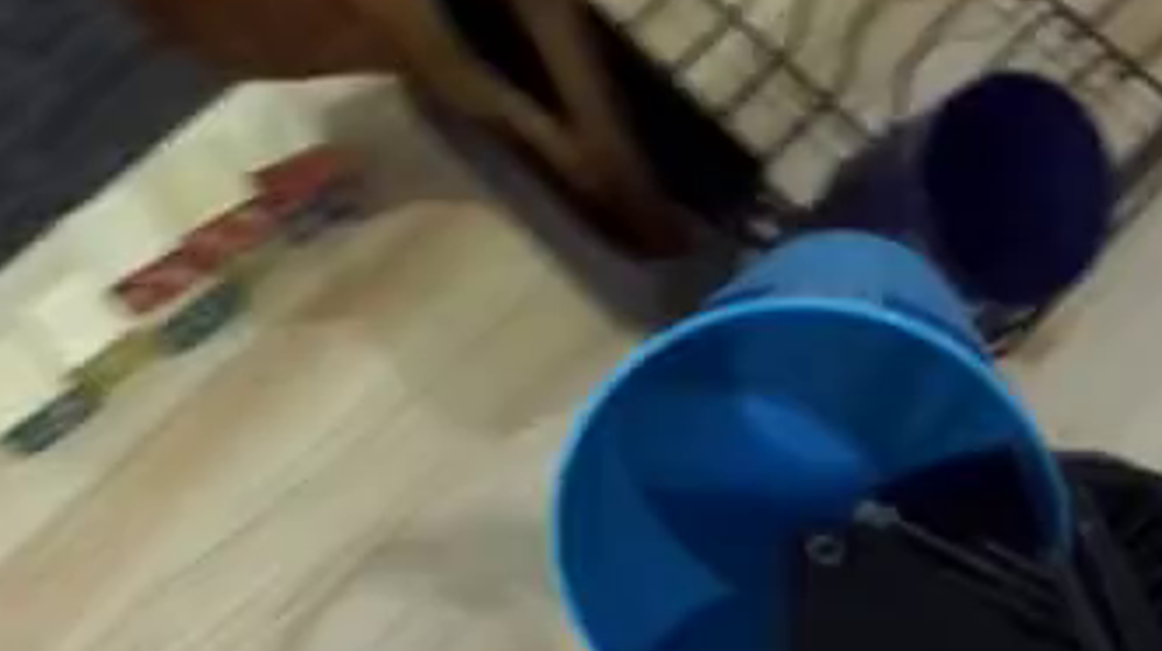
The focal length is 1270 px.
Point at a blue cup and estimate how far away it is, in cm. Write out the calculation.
Location: (985, 180)
Edges: (893, 132), (1104, 235)
Size in the image = √((1104 − 893)² + (235 − 132)²) = 235 px
True size ≈ 8.0 cm
Distance = focal length × true size ÷ size in the image = 1270 × 8.0 ÷ 235 = 43.2 cm
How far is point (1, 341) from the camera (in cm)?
46.1
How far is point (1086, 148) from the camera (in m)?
0.42
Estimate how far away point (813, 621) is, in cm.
14.8
